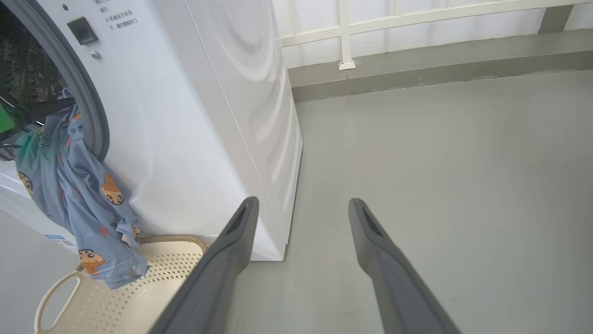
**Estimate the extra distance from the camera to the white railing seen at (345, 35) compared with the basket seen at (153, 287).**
35.9 cm.

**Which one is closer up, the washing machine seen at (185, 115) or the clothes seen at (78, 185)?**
The washing machine.

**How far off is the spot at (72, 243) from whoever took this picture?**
49.8 cm.

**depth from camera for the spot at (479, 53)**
77.0 cm.

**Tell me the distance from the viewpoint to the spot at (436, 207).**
45.8 cm.

